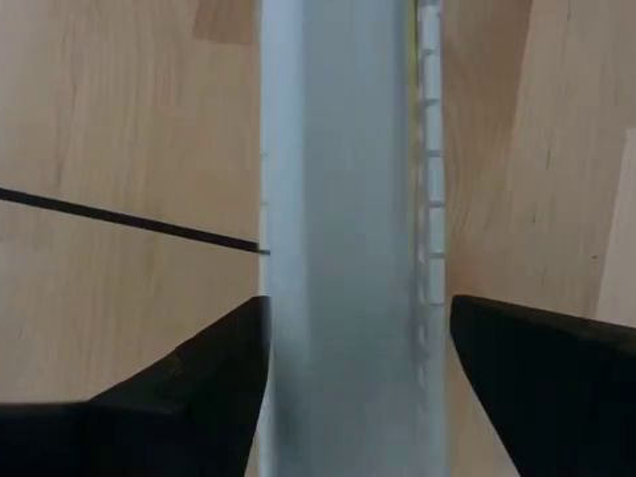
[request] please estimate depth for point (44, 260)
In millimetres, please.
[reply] 167
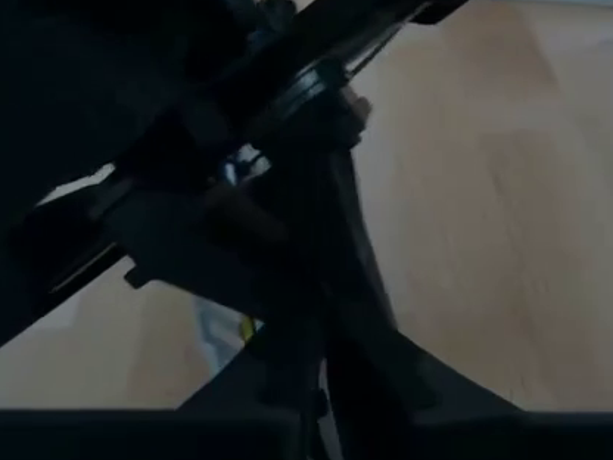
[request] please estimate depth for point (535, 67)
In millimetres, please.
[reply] 281
